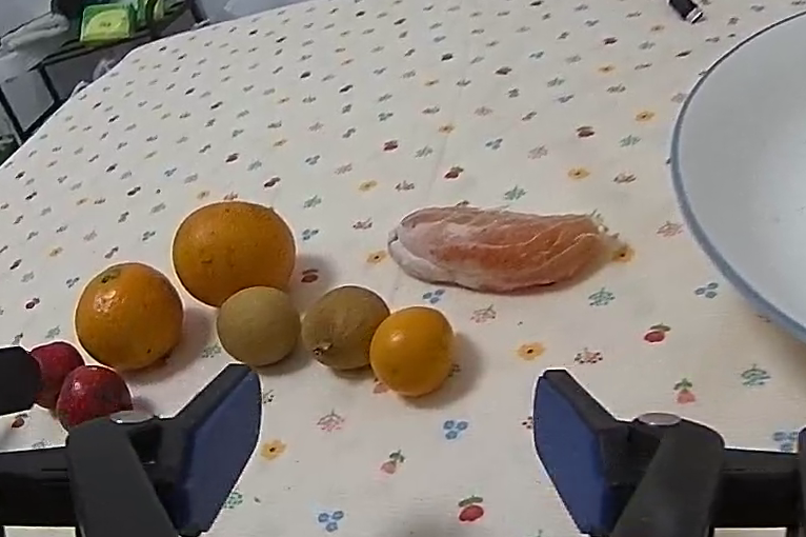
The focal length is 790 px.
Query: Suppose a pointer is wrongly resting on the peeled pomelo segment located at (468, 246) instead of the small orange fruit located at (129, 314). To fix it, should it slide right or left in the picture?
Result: Left
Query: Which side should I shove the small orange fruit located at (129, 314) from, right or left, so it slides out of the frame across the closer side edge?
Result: Right
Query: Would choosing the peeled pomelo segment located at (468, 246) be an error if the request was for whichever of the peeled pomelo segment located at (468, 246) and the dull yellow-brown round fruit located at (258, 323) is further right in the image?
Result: No
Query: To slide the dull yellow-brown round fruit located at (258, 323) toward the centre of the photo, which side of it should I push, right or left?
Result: Left
